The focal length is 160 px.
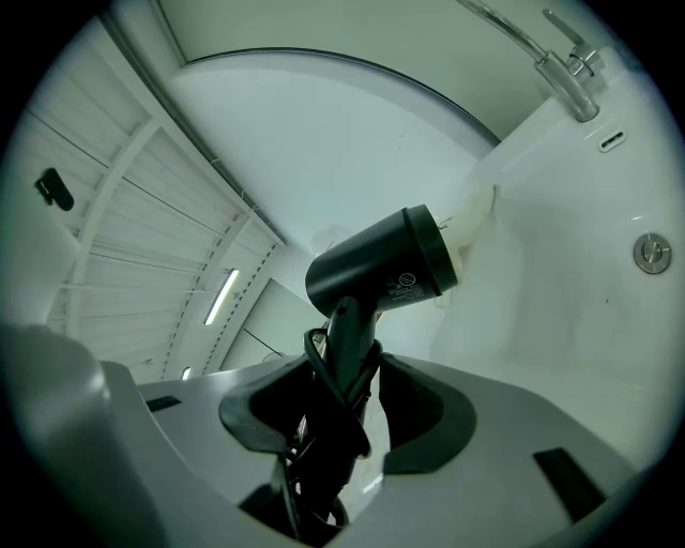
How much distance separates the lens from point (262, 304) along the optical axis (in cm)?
413.6

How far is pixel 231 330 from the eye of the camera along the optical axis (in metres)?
3.87

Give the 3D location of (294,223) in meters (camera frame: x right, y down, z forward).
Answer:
(-0.649, -0.652, 2.032)

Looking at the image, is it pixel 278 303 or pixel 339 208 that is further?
pixel 278 303

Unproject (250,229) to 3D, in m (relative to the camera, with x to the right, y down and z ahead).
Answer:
(-1.869, -0.864, 2.932)

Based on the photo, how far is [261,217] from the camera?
2.87 m

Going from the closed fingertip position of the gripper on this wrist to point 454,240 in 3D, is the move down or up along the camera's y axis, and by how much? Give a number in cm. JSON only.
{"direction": "up", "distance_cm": 11.2}

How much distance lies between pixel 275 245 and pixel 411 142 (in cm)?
449.2

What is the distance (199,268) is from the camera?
6.933 ft

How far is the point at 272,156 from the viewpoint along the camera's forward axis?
80.0cm

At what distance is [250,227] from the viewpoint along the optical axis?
288.7cm

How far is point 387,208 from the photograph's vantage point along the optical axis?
0.68 meters

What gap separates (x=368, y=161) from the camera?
0.50 m

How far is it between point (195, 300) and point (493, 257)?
11.219 feet

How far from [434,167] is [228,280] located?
311.0 centimetres

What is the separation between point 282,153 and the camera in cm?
72.8

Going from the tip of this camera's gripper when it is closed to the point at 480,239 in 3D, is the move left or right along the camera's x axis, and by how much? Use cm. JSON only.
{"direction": "right", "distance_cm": 27.0}

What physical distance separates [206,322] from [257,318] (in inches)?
72.88

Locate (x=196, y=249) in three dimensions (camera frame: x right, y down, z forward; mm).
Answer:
(-2186, -336, 1892)

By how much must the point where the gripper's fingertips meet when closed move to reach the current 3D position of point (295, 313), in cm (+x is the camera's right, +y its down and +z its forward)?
(-128.3, 103.2, 405.6)

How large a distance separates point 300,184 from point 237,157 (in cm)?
75.3

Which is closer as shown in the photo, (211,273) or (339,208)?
(339,208)

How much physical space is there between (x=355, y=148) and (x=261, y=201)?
2.04 metres

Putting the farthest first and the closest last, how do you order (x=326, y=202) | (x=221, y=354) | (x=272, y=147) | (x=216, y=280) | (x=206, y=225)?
(x=221, y=354), (x=216, y=280), (x=206, y=225), (x=326, y=202), (x=272, y=147)

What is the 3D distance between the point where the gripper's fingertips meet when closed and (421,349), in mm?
215

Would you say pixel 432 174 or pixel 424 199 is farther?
pixel 424 199

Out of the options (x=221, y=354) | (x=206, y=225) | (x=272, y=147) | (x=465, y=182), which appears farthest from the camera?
(x=221, y=354)
